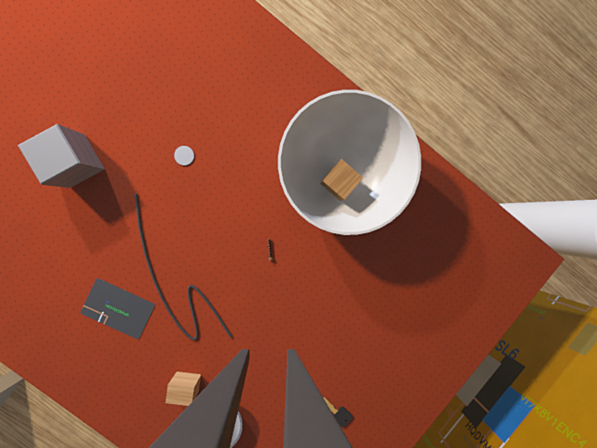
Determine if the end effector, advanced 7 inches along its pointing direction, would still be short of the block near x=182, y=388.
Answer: yes
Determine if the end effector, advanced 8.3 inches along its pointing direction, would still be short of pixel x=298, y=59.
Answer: yes
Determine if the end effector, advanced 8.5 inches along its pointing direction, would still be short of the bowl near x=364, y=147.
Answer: yes
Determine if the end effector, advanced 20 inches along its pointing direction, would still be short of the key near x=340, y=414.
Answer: no
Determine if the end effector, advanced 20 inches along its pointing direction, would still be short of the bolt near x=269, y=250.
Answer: no
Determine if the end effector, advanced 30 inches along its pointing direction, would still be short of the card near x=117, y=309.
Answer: no
